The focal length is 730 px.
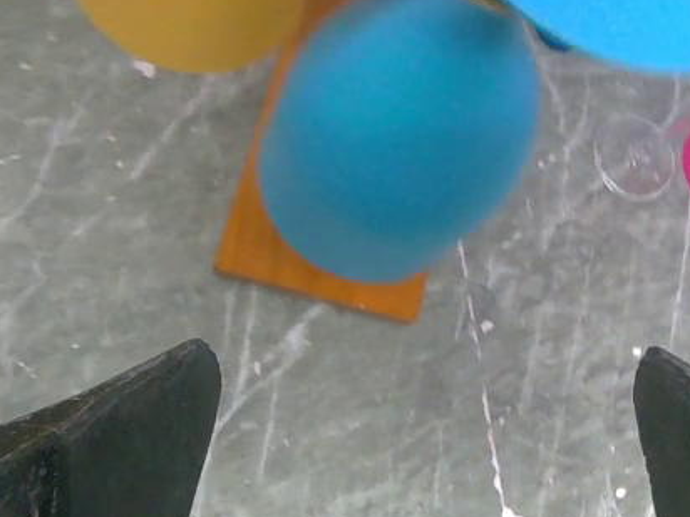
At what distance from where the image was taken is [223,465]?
410 mm

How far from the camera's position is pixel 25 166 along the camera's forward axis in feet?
1.391

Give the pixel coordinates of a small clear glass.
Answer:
(633,156)

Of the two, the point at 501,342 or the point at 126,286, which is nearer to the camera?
the point at 126,286

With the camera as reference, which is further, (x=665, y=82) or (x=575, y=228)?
(x=665, y=82)

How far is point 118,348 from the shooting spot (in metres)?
0.413

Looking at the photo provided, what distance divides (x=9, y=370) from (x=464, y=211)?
29.5cm

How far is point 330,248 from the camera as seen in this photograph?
0.231 metres

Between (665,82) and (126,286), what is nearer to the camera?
(126,286)

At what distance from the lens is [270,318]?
431mm

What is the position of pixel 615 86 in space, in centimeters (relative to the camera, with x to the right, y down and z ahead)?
(20.1, -12.8, 51.4)

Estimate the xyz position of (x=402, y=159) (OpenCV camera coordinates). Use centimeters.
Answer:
(1.5, -2.5, 18.1)

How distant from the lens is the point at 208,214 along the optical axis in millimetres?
437

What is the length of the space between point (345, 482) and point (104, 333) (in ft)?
0.514

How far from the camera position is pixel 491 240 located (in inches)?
18.44

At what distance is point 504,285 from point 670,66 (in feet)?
1.206

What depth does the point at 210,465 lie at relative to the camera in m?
0.409

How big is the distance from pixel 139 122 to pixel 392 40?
0.299 meters
